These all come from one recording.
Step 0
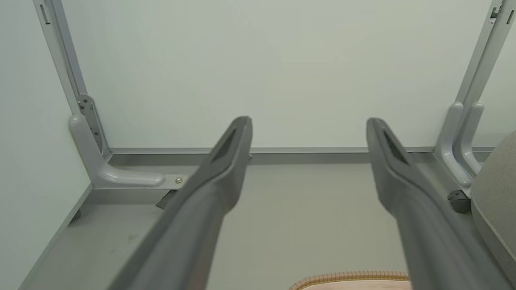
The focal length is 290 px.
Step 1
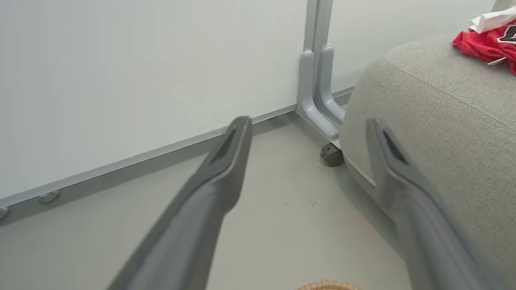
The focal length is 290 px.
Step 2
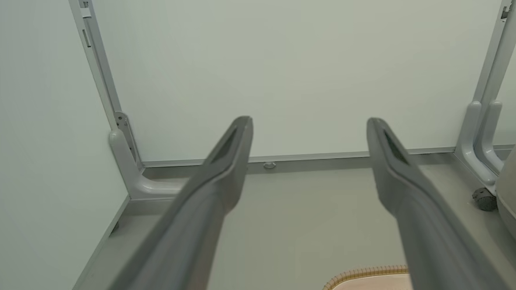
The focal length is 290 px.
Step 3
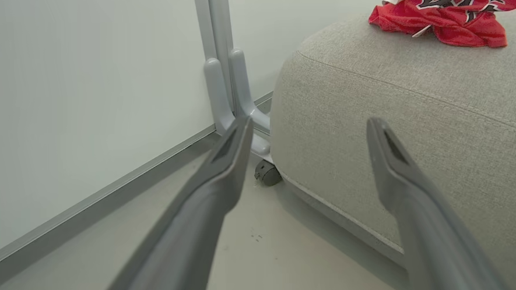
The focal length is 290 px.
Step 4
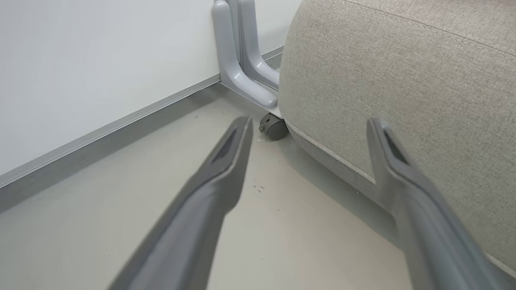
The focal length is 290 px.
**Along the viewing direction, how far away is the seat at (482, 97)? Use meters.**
0.23m.

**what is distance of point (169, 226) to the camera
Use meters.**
0.07m.

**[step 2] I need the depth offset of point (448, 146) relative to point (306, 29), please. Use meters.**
0.18m.

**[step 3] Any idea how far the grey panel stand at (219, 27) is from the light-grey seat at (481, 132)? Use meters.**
0.51m.

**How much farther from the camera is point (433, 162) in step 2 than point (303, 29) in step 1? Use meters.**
0.22m.

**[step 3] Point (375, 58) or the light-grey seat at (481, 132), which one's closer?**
The light-grey seat at (481, 132).

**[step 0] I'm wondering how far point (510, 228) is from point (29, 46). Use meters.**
0.91m.

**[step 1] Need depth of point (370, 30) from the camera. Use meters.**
0.75m.

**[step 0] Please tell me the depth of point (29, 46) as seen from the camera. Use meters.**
0.49m.

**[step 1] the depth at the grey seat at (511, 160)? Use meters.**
0.30m.

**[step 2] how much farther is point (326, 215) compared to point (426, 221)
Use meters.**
0.68m.

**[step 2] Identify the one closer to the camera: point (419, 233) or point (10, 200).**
Point (419, 233).

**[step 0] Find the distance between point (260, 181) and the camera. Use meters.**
0.83m.

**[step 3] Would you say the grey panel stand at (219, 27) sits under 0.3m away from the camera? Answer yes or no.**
No.

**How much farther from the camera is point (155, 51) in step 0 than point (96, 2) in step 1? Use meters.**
0.21m.

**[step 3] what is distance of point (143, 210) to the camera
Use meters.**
0.62m.

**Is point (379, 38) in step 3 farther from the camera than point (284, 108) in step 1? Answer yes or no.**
No.

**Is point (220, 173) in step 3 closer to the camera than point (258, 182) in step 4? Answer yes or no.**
Yes.

